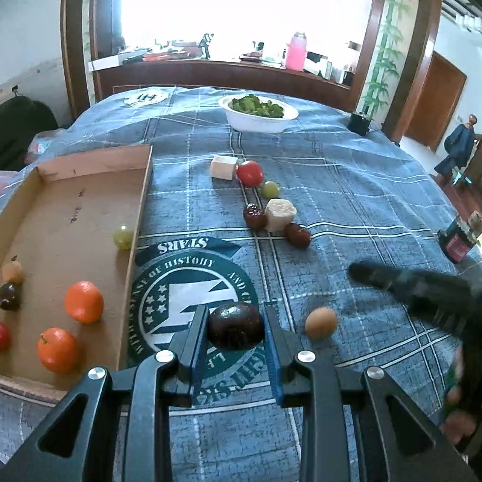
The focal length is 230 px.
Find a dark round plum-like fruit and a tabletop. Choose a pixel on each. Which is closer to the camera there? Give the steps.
Dark round plum-like fruit: at (235, 326), depth ~ 10.4 cm
Tabletop: at (351, 193), depth ~ 30.6 cm
Depths: 10.4 < 30.6
Answer: dark round plum-like fruit
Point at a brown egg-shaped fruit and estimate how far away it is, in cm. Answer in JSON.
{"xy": [321, 323], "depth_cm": 16.3}
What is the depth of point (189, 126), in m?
0.38
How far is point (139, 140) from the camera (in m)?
0.34
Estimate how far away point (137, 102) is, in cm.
46.0
